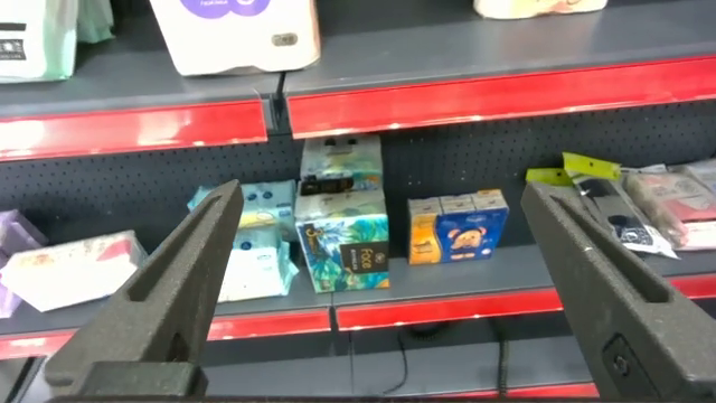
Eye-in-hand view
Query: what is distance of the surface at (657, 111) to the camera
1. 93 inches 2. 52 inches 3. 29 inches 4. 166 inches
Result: 3. 29 inches
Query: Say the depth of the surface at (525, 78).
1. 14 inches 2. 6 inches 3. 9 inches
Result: 1. 14 inches
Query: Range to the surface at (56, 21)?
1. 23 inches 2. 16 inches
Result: 2. 16 inches
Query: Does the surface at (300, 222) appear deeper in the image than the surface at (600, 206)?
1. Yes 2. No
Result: 2. No
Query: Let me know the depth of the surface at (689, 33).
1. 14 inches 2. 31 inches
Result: 1. 14 inches
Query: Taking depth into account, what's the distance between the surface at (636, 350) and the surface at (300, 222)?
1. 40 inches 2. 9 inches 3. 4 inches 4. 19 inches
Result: 4. 19 inches
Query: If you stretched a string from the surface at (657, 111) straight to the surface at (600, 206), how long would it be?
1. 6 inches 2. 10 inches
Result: 2. 10 inches
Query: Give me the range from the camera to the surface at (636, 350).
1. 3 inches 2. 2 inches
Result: 1. 3 inches
